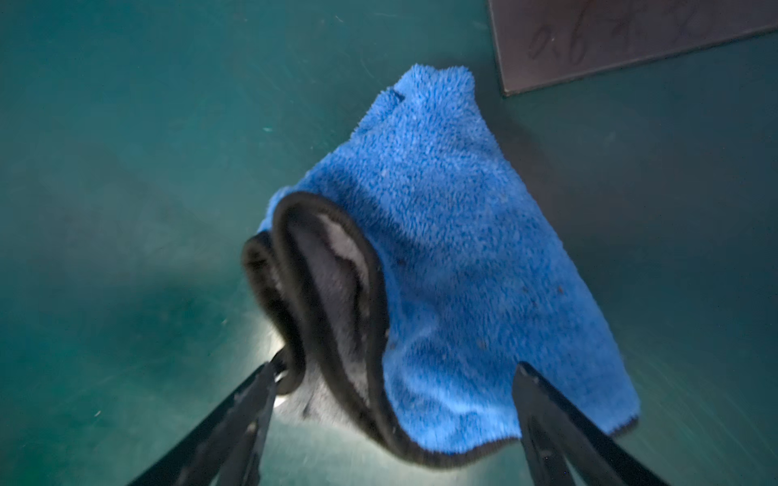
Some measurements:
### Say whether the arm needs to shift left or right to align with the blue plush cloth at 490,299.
Should be right.

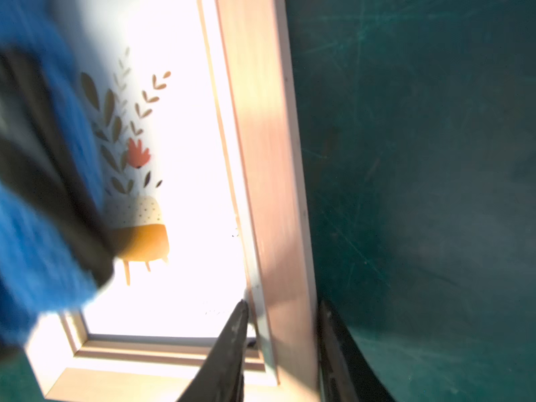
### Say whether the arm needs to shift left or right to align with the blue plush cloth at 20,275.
Should be left.

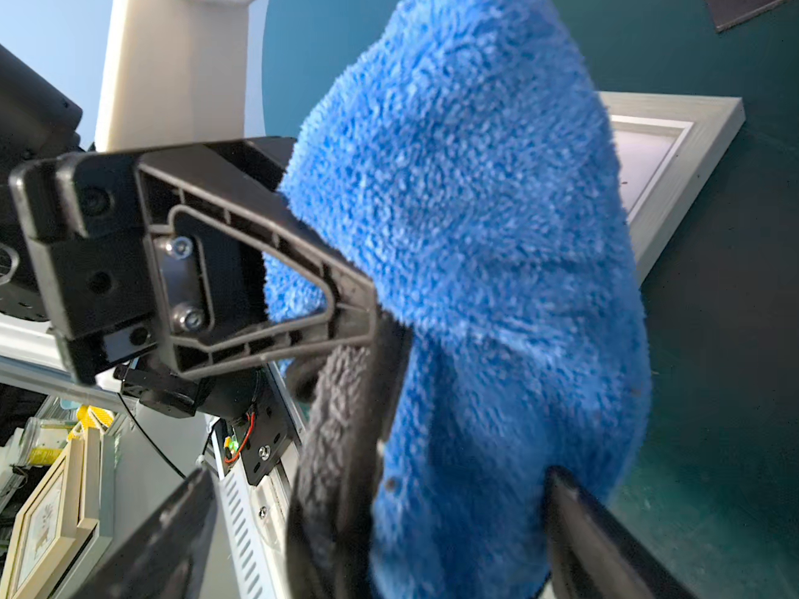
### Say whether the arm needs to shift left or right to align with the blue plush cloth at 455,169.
Should be right.

